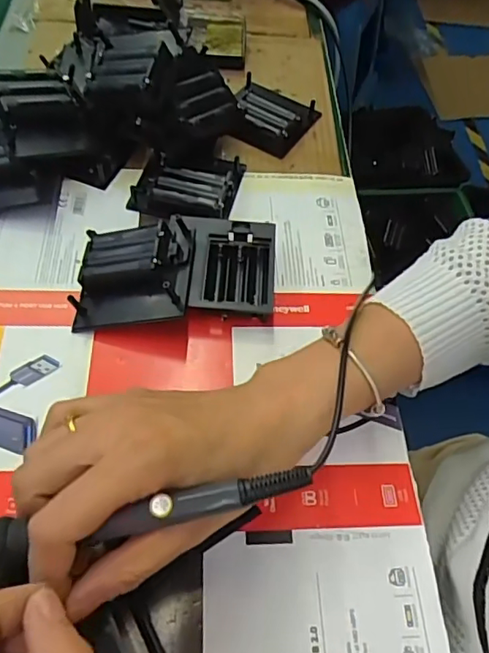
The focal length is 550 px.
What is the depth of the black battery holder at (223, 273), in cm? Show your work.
Endpoints: (227, 219), (227, 311)
Physical span ≈ 6.6 cm
Apparent span = 311 − 219 = 92 px
Distance = focal length × physical span ÷ apparent span = 550 × 6.6 ÷ 92 = 39.5 cm
